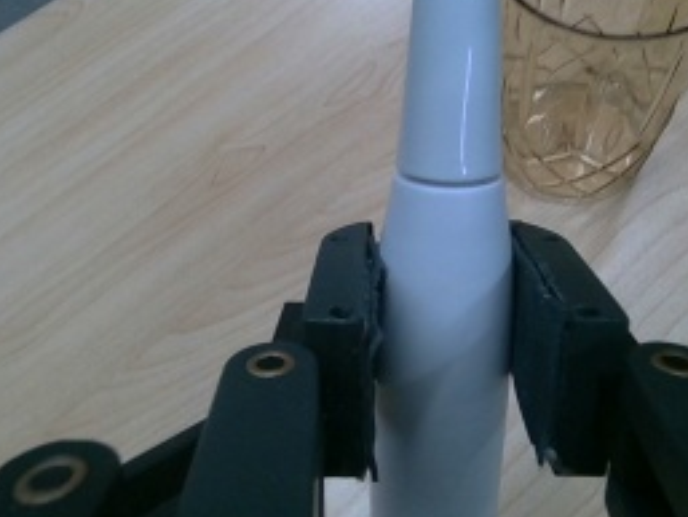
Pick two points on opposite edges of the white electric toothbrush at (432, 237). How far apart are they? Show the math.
Actual size ≈ 2.0 cm
Opposite edges: (384, 236), (510, 240)
Apparent size = √((510 − 384)² + (240 − 236)²) = 126 px
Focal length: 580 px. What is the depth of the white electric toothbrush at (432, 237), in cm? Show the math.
Distance from the camera = focal length × actual size / apparent size = 580 × 2.0 / 126 = 9.2 cm
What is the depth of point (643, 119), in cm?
20.2
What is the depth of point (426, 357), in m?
0.093
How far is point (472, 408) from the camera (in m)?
0.097
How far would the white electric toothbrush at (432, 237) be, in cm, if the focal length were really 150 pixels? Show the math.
Distance from the camera = focal length × actual size / apparent size = 150 × 2.0 / 126 = 2.4 cm
